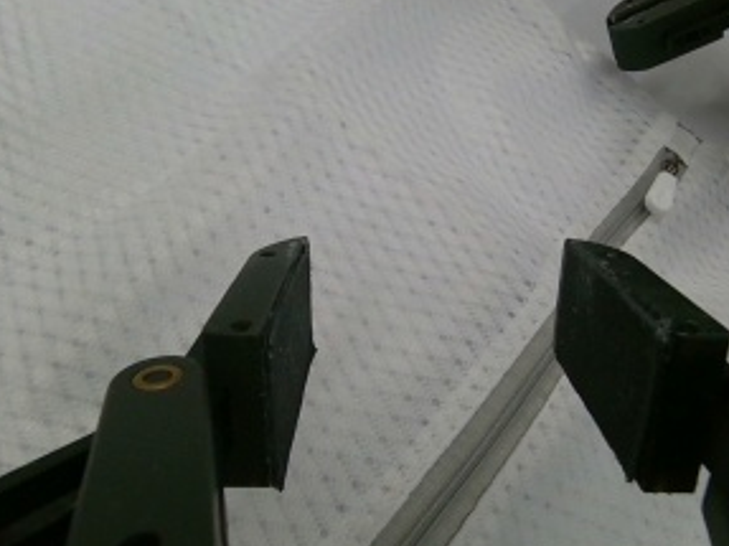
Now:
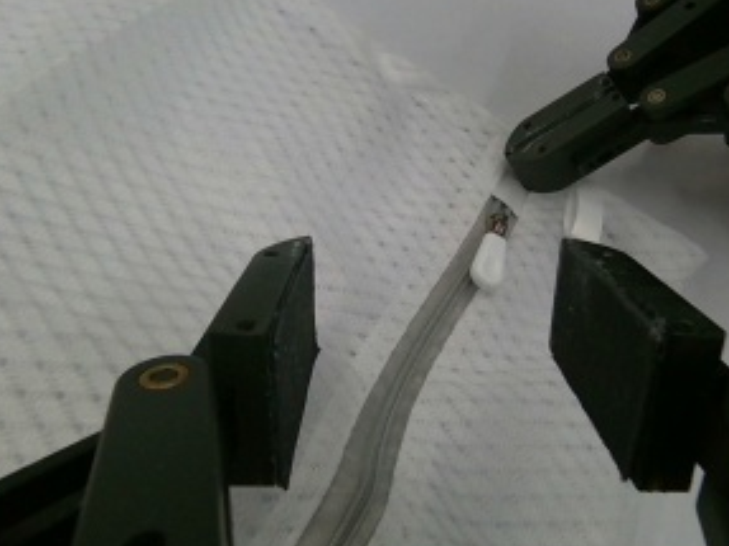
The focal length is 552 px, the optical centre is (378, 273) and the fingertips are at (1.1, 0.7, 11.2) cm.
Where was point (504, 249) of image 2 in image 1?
[675, 187]
